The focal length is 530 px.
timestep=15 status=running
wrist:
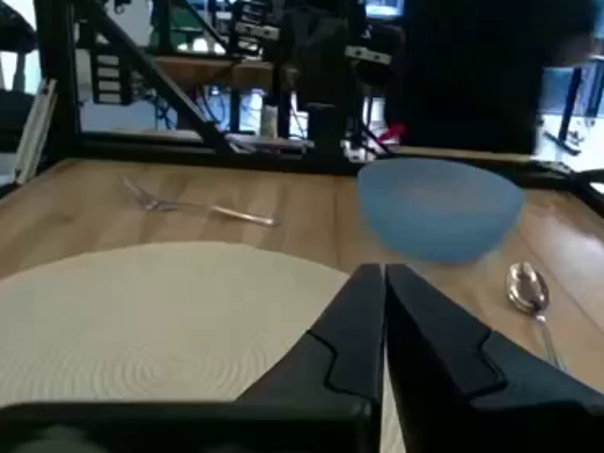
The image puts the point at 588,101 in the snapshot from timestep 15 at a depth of 432 cm.
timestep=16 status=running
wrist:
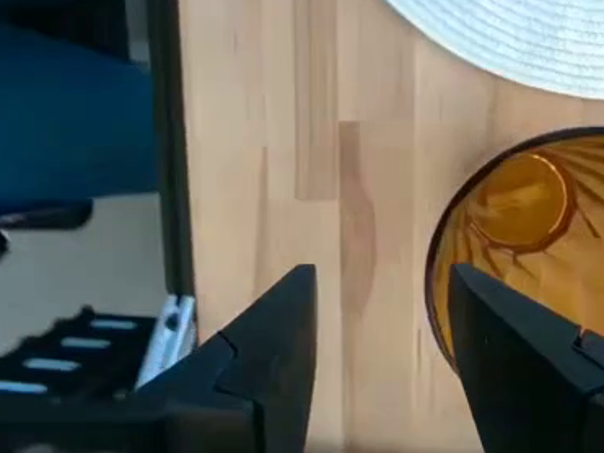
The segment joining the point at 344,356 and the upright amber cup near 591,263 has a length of 16 cm.
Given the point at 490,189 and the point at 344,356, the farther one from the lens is the point at 344,356.
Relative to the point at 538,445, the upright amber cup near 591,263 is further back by 22 cm.
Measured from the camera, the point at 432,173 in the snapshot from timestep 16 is 30 cm away.
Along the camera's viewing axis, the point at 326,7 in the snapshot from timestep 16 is 30 cm out.
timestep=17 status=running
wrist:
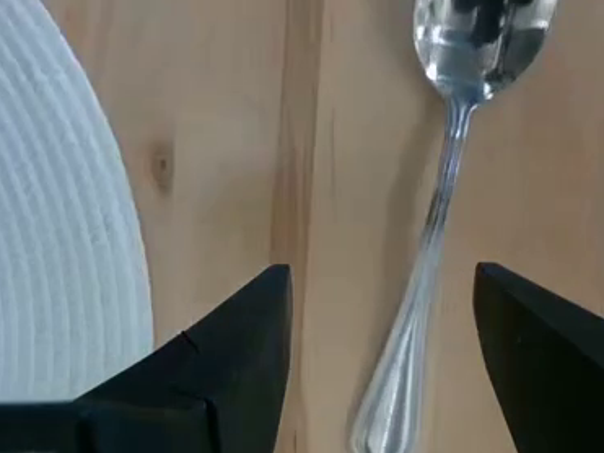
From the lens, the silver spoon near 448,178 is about 16 cm away.
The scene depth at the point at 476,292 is 11 cm.
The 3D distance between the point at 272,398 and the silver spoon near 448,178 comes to 9 cm.
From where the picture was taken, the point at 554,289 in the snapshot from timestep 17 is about 16 cm away.
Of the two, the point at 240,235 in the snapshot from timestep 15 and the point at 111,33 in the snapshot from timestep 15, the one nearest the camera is the point at 240,235 in the snapshot from timestep 15.
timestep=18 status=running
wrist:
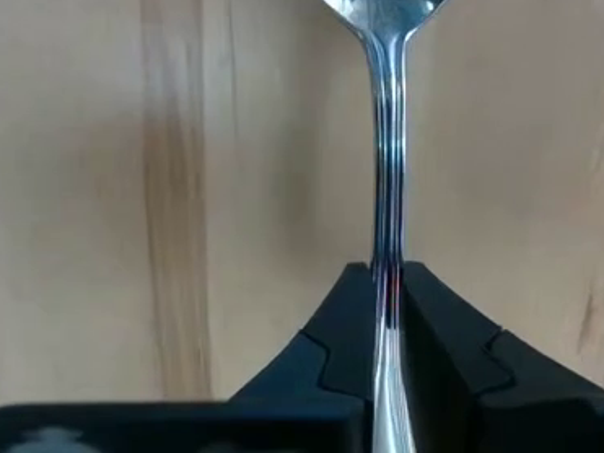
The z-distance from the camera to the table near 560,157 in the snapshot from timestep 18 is 11 cm.
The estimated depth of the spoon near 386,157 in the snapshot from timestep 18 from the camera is 10 cm.
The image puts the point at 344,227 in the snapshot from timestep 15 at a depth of 59 cm.
